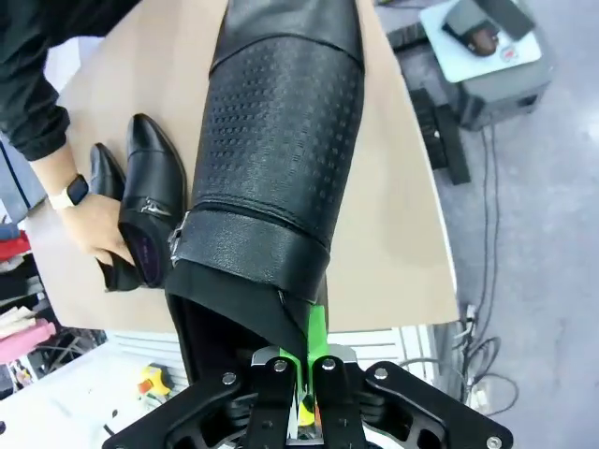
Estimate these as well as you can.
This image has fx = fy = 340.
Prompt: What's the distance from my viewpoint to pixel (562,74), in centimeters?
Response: 83.6 cm

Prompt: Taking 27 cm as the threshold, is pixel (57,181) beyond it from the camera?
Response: Yes

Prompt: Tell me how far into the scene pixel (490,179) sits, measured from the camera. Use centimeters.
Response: 106.1 cm

